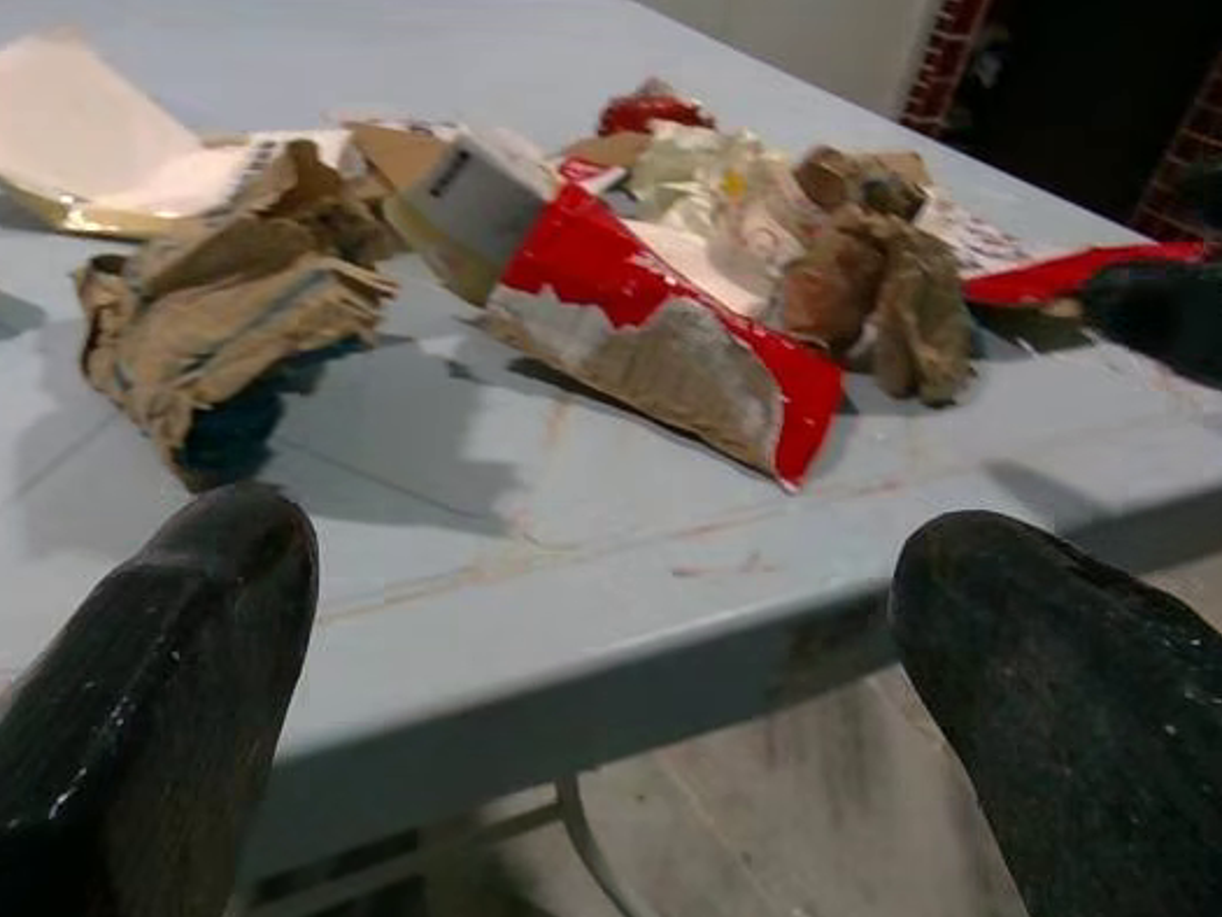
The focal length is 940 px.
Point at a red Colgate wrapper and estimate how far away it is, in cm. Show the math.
Pixel: (587, 301)
Edges: (520, 251), (828, 430)
Size in pixels = √((828 − 520)² + (430 − 251)²) = 356 px
Actual size ≈ 11.1 cm
Depth = focal length × actual size ÷ size in pixels = 940 × 11.1 ÷ 356 = 29.3 cm
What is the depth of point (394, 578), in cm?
22.3
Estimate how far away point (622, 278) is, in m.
0.30
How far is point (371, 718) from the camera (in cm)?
18.9
